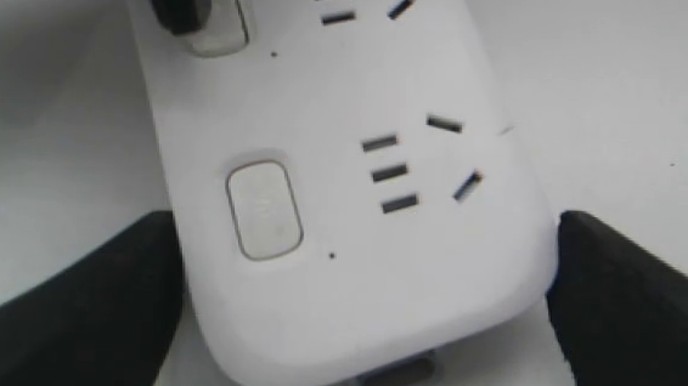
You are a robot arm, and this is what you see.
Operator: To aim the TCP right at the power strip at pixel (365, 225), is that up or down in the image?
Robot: up
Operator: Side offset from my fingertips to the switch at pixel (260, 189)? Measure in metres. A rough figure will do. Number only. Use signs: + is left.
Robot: +0.02
